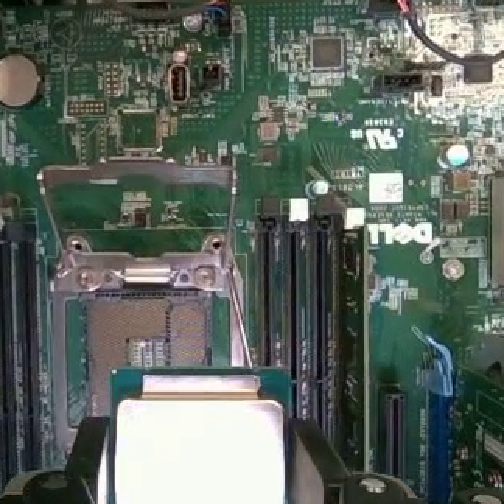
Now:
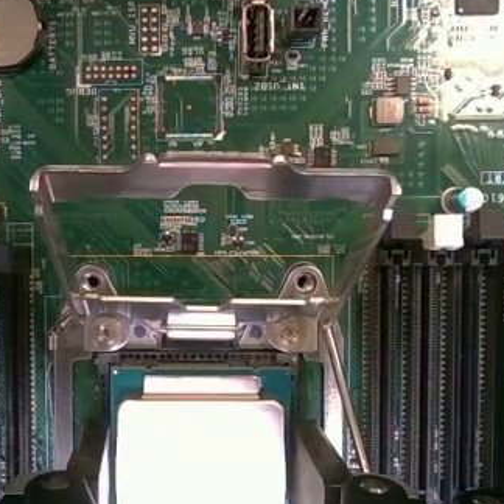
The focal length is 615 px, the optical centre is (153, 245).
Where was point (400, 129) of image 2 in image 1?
[277, 143]
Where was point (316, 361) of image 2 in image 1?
[224, 297]
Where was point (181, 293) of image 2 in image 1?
[134, 251]
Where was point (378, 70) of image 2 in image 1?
[263, 104]
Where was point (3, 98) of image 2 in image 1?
[16, 126]
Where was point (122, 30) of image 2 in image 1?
[93, 80]
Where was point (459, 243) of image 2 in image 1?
[306, 216]
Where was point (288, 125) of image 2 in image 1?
[204, 141]
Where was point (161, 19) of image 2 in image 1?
[119, 72]
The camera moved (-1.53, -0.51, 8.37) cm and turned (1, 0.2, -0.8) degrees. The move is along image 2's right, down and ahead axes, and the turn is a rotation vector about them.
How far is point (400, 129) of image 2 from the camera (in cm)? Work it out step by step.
Same point in image 1: (277, 143)
Lens distortion: small
With the camera's turn undone = (277, 143) rotated by (-1, -0.2, 0.8) degrees = (276, 156)
Shift in x = 276 − 400 = -124 px
Pixels from centre = 276 − 153 = 123 px
Depth = (focal length × move right − pixels from centre × move ahead) ÷ shift = (615 × (-1.53) − 123 × 8.37) ÷ (-124) = (-940.95 − 1029.51) ÷ (-124) = -1970.46 ÷ (-124) = 15.9 cm
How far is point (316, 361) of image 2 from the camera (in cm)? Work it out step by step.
Same point in image 1: (224, 297)
Lens distortion: small
With the camera's turn undone = (224, 297) rotated by (-1, -0.2, 0.8) degrees = (221, 309)
Shift in x = 221 − 316 = -95 px
Pixels from centre = 221 − 153 = 68 px
Depth = (focal length × move right − pixels from centre × move ahead) ÷ shift = (615 × (-1.53) − 68 × 8.37) ÷ (-95) = (-940.95 − 569.16) ÷ (-95) = -1510.11 ÷ (-95) = 15.9 cm
